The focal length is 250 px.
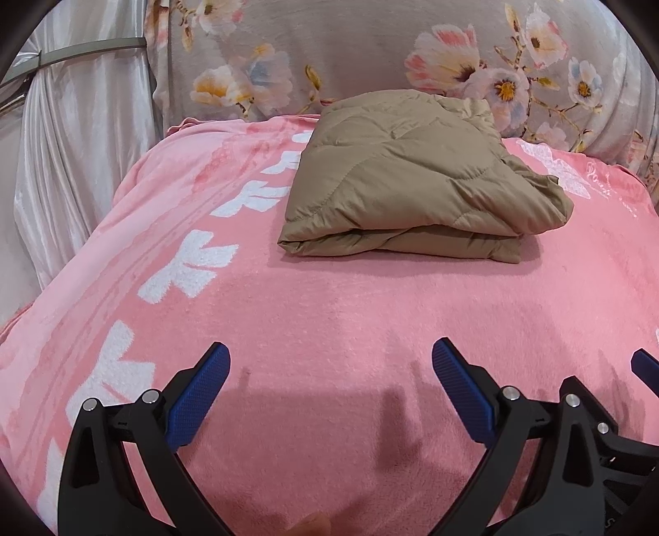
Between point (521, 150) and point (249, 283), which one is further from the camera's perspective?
point (521, 150)

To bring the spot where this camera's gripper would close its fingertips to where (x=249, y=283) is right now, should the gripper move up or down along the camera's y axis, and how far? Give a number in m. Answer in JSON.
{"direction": "up", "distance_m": 0.022}

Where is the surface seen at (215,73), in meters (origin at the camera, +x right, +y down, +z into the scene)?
(-0.300, -0.511, 0.469)

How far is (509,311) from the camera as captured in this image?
155 mm

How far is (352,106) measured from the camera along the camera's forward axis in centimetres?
28.9

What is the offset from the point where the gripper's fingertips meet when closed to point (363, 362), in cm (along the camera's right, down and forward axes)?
(2.1, 2.2, 1.5)

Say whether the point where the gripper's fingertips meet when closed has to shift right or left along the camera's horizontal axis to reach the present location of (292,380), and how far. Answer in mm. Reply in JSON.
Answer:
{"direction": "left", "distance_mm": 22}

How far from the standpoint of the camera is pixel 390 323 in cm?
16.5

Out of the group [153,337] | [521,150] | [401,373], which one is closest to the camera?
[401,373]

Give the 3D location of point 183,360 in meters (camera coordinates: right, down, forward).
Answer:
(-0.106, 0.067, 0.153)

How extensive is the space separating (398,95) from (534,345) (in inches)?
13.92

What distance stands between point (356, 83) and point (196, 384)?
2.062ft

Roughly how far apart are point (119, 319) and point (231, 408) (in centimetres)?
16.2

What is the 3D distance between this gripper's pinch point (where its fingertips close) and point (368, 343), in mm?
38

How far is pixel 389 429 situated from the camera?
11.1 cm

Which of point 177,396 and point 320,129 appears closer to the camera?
point 177,396

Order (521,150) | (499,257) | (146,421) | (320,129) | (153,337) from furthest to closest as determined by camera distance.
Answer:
1. (521,150)
2. (320,129)
3. (499,257)
4. (153,337)
5. (146,421)

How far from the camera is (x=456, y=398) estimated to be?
0.271ft

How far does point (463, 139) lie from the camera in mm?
182

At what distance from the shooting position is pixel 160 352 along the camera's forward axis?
157 millimetres

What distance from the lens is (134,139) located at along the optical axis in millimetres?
447

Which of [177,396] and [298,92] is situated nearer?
[177,396]

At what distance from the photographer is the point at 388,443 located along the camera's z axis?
105mm

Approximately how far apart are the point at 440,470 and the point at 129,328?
10.13 inches

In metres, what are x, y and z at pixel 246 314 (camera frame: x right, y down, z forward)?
(-0.063, 0.036, 0.184)

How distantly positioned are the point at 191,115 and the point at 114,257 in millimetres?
516

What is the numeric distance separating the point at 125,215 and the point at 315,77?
0.521m
